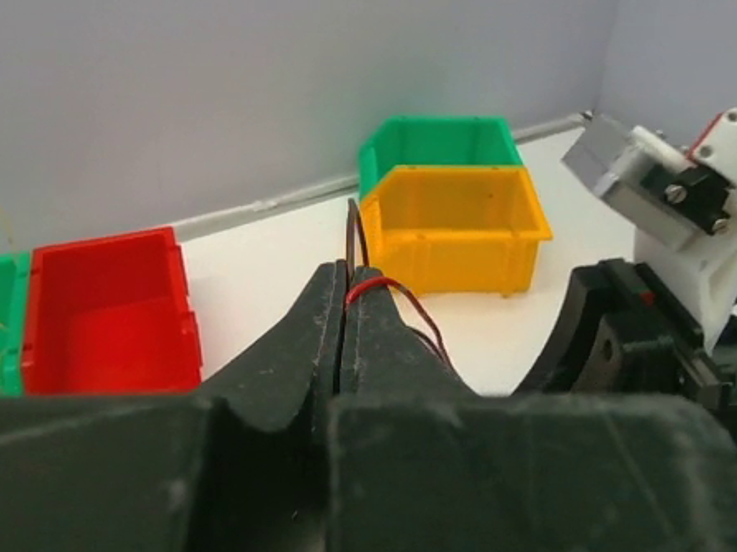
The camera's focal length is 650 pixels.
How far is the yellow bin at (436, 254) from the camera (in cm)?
63.6
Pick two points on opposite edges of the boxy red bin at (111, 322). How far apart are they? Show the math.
True span ≈ 12.4 cm
Edge pixels: (28, 310), (190, 310)
Span in the image = 190 - 28 = 162 px
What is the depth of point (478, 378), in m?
0.55
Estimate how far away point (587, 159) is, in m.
0.23
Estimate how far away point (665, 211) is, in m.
0.21
